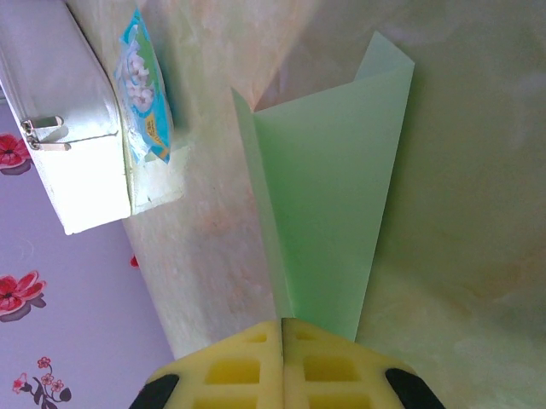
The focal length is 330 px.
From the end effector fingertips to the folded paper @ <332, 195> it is 5 centimetres.
